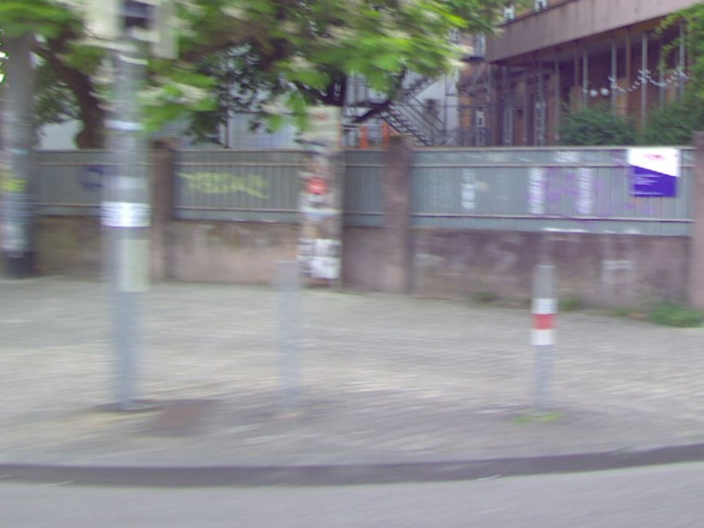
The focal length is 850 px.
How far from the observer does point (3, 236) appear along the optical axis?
40.5 ft

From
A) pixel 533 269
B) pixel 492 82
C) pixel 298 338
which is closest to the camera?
pixel 298 338

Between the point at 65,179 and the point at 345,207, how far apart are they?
4.68m

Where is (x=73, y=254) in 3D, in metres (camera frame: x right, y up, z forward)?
(-3.93, 0.17, 13.05)

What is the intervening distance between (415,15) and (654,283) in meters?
4.66

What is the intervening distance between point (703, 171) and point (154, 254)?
736 centimetres

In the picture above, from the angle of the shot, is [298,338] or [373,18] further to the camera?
[373,18]

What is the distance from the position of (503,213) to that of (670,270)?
2.02 meters

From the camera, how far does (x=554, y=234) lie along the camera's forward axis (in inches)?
371

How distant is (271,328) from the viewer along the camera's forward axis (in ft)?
27.6

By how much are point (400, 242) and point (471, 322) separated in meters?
2.07

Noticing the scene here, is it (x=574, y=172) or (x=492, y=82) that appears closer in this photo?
(x=574, y=172)

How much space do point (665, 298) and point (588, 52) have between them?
19.0 metres

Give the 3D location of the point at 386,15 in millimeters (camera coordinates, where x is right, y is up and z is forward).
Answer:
(453, 3080, 10909)

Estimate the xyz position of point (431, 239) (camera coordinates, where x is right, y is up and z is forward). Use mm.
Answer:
(958, 279, 10170)

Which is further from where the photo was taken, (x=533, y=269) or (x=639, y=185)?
(x=533, y=269)

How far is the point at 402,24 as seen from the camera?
1007 centimetres

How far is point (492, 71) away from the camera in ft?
120

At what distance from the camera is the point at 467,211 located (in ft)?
32.8

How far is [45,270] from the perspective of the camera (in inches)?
521

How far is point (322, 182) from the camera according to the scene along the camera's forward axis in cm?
1051

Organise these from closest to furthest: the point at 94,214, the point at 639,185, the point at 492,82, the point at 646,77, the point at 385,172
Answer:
the point at 639,185 → the point at 385,172 → the point at 94,214 → the point at 646,77 → the point at 492,82

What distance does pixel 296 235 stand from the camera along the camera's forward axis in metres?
11.2
